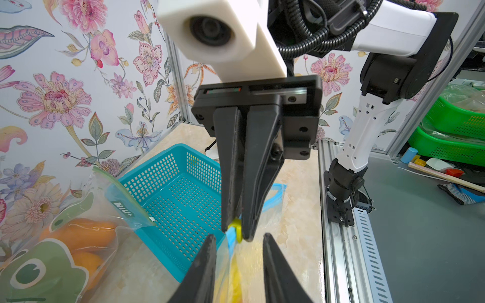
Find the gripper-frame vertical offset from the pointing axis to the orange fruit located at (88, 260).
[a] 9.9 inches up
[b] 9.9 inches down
b
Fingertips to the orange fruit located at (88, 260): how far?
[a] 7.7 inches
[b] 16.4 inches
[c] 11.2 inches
b
